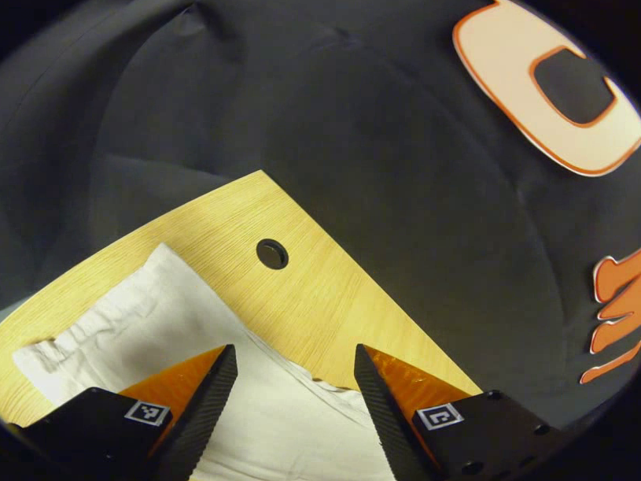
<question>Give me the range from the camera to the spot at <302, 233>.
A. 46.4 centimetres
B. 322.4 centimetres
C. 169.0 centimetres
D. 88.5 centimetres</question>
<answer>A.</answer>
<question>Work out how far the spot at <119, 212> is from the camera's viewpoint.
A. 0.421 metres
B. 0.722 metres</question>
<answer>A.</answer>
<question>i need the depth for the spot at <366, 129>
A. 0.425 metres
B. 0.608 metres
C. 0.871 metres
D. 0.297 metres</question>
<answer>D.</answer>
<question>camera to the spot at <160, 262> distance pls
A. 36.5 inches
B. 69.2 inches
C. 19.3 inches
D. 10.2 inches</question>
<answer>D.</answer>
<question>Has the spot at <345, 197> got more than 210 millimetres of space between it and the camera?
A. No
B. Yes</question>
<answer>B.</answer>
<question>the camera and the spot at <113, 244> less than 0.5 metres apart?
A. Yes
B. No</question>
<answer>A.</answer>
